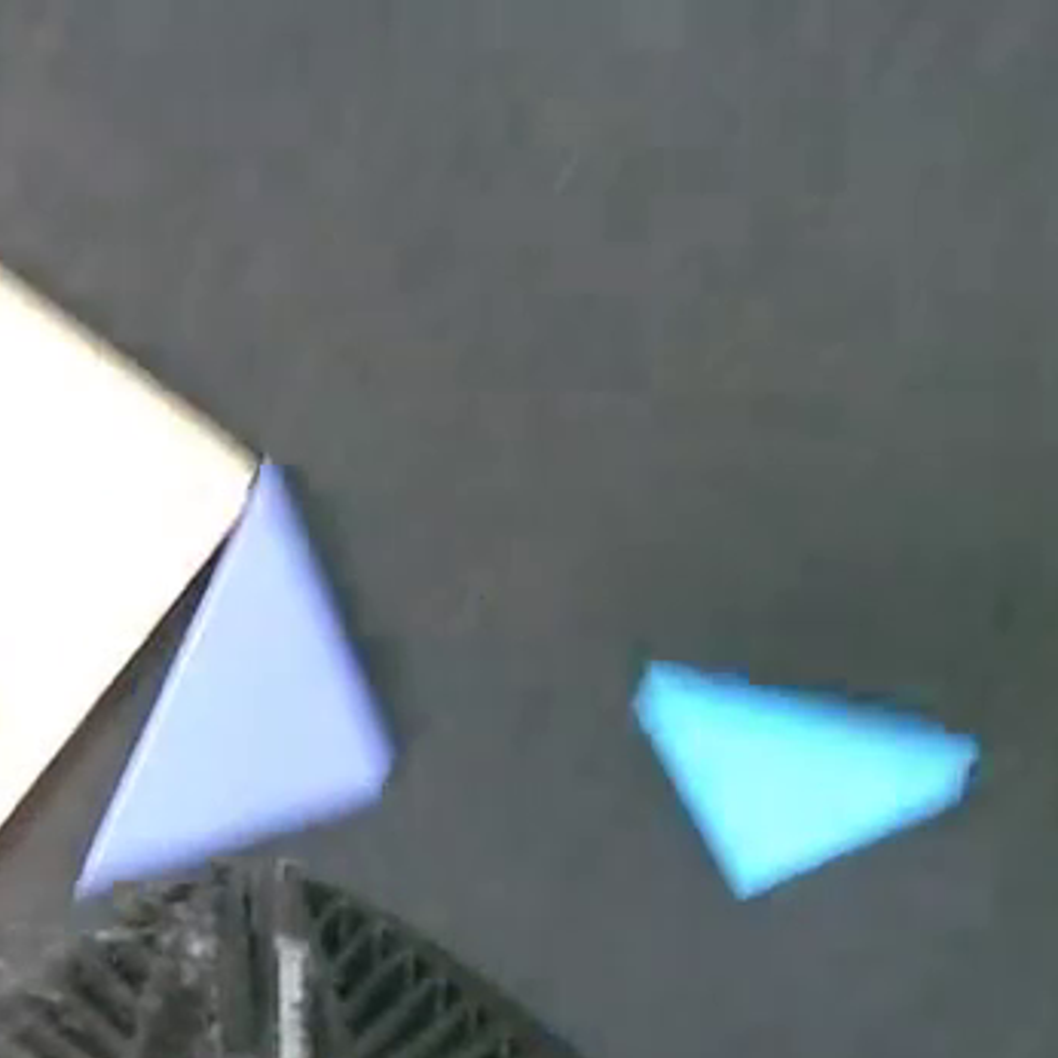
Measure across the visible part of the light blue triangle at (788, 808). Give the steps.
Actual size ≈ 3.1 cm
Edge pixels: (772, 889), (813, 694)
Size in pixels = √((813 − 772)² + (889 − 694)²) = 199 px
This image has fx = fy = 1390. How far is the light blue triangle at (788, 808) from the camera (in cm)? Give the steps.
Depth = focal length × actual size / size in pixels = 1390 × 3.1 / 199 = 21.7 cm
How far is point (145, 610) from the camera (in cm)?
19.6
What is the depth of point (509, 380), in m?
0.187
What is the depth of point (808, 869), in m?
0.214
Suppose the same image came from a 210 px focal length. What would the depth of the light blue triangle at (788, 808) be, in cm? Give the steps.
Depth = focal length × actual size / size in pixels = 210 × 3.1 / 199 = 3.3 cm
